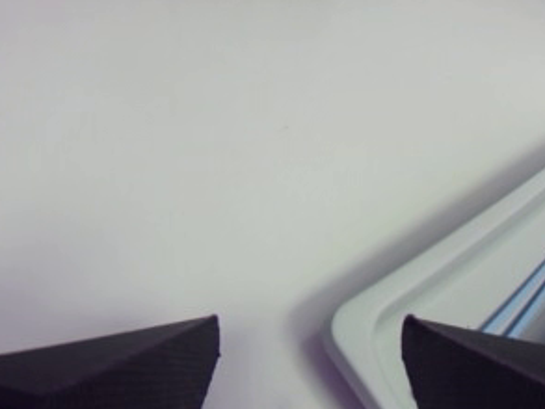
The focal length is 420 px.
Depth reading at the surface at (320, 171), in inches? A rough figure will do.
Around 9 inches

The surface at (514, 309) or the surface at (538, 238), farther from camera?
The surface at (538, 238)

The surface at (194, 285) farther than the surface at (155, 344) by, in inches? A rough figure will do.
Around 4 inches

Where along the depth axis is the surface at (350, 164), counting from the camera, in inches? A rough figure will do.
Around 10 inches

